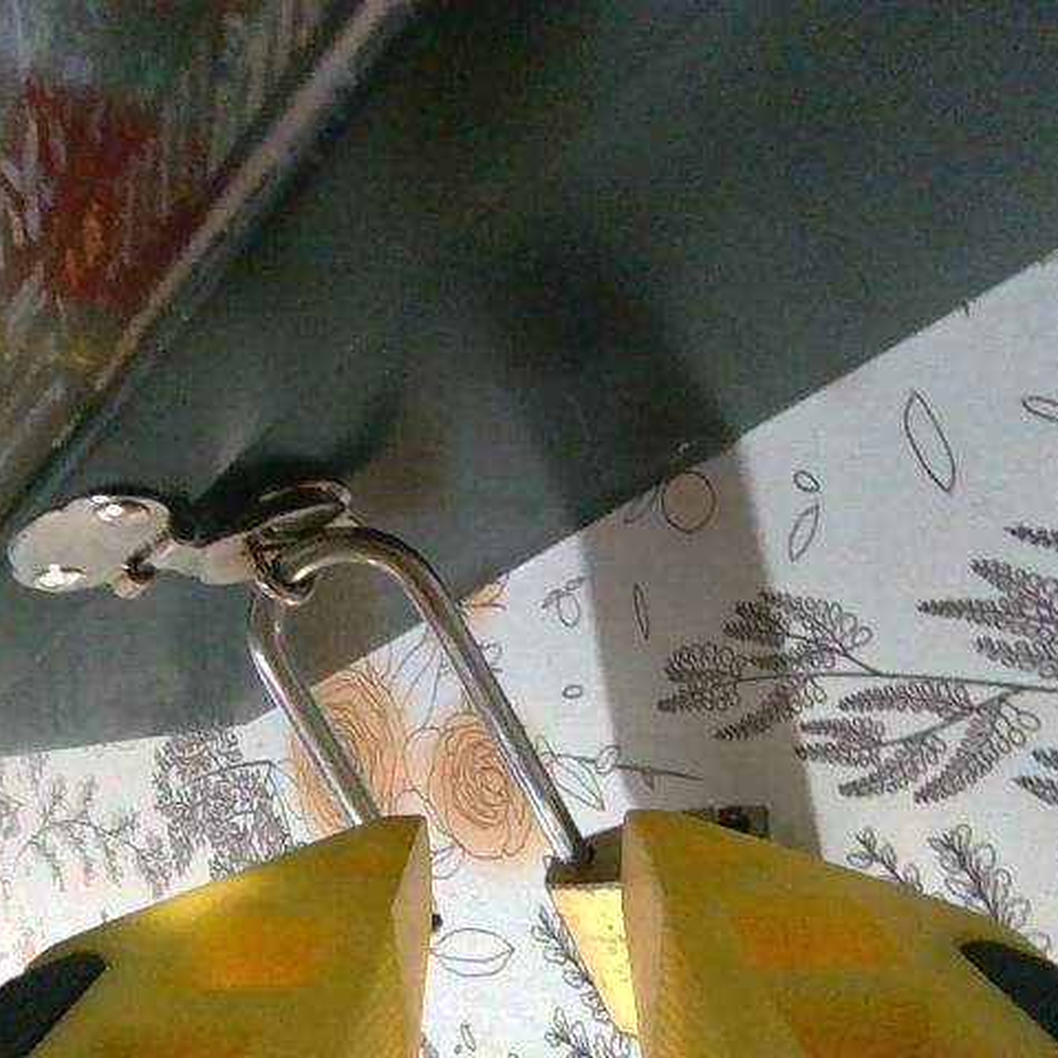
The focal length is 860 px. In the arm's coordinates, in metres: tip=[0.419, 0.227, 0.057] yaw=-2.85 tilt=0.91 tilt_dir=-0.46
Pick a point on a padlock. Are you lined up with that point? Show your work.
Padlock: pixel (580, 898)
Going straight down, the gripper lands at: (723, 800)
Gap right in the image ≈ -0.007 m
Gap up in the image ≈ -0.009 m
Image right, in the arm's axes = (cos(yaw), sin(yaw)) = (cos(-2.85), sin(-2.85)) = (-0.958, -0.287)
Image up, in the arm's axes = (-sin(yaw), cos(yaw)) = (0.287, -0.958)
Move = gap right · image right + gap up · image up = -0.007 · (-0.958, -0.287) + (-0.009) · (0.287, -0.958) = (0.004, 0.011) m
Target = tip + move = (0.419, 0.227) + (0.004, 0.011) = (0.423, 0.238) m
Distance to move = √(0.004² + 0.011²) = 0.012 m
Lined up (within 0.02 m)? 0.012 < 0.02, so yes
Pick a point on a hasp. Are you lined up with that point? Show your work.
Hasp: pixel (256, 541)
Going straight down, the gripper lands at: (723, 800)
Gap right in the image ≈ -0.020 m
Gap up in the image ≈ 0.034 m
Image right, in the arm's axes = (cos(yaw), sin(yaw)) = (cos(-2.85), sin(-2.85)) = (-0.958, -0.287)
Image up, in the arm's axes = (-sin(yaw), cos(yaw)) = (0.287, -0.958)
Move = gap right · image right + gap up · image up = -0.020 · (-0.958, -0.287) + 0.034 · (0.287, -0.958) = (0.029, -0.027) m
Target = tip + move = (0.419, 0.227) + (0.029, -0.027) = (0.448, 0.200) m
Distance to move = √(0.029² + (-0.027)²) = 0.040 m
Lined up (within 0.02 m)? 0.040 ≥ 0.02, so no
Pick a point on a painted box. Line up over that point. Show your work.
Painted box: pixel (686, 221)
Going straight down, the gripper lands at: (723, 800)
Gap right in the image ≈ 0.031 m (measured parallel to the ground, though from here the point appears left of the landing spot)
Gap up in the image ≈ 0.058 m
Image right, in the arm's axes = (cos(yaw), sin(yaw)) = (cos(-2.85), sin(-2.85)) = (-0.958, -0.287)
Image up, in the arm's axes = (-sin(yaw), cos(yaw)) = (0.287, -0.958)
Move = gap right · image right + gap up · image up = 0.031 · (-0.958, -0.287) + 0.058 · (0.287, -0.958) = (-0.013, -0.064) m
Target = tip + move = (0.419, 0.227) + (-0.013, -0.064) = (0.406, 0.163) m
Distance to move = √((-0.013)² + (-0.064)²) = 0.065 m
Lined up already (within 0.02 m)? 0.065 ≥ 0.02, so no
